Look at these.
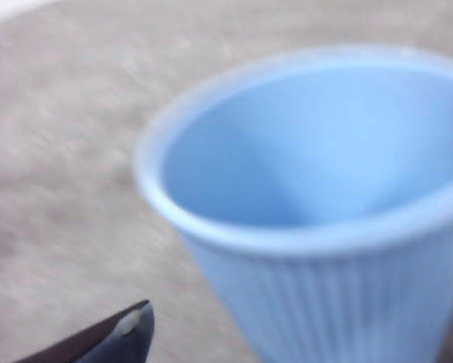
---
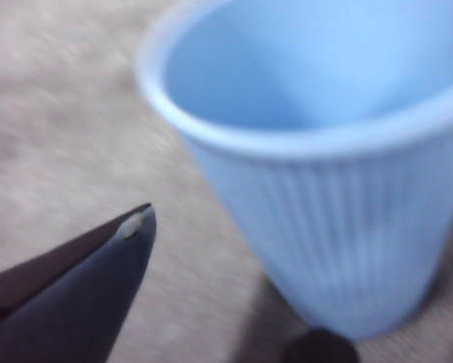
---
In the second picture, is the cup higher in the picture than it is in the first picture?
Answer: yes
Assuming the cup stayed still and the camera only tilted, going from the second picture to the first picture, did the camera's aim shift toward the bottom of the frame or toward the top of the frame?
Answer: toward the top of the frame
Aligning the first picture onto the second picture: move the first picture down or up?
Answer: up
